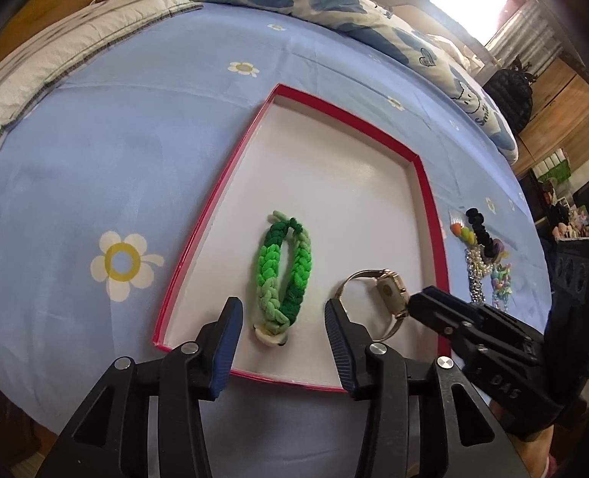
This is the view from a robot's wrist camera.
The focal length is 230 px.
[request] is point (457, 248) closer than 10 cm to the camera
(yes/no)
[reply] No.
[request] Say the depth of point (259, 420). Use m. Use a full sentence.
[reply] Point (259, 420) appears at a camera distance of 0.109 m.
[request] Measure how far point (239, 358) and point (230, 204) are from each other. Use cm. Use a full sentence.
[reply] Measured point to point, point (239, 358) and point (230, 204) are 10.7 cm apart.
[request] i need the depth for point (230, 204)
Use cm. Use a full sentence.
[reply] Point (230, 204) lies at roughly 16.8 cm from the camera.
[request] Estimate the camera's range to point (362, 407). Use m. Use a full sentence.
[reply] Relative to the camera, point (362, 407) sits at a depth of 0.132 m.
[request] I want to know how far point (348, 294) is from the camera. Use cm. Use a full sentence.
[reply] Looking through the camera, point (348, 294) is about 17.0 cm away.
